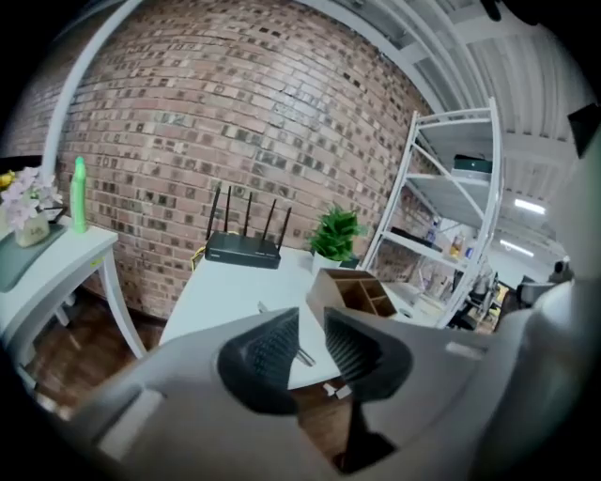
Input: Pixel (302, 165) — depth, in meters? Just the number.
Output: 0.625
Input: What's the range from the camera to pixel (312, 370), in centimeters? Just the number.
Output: 19.7
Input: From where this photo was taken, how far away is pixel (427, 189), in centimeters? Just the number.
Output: 80.2
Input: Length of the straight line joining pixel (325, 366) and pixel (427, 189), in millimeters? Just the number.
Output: 1194
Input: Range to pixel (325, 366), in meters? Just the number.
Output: 0.209
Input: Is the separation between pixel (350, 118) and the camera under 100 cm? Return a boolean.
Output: true
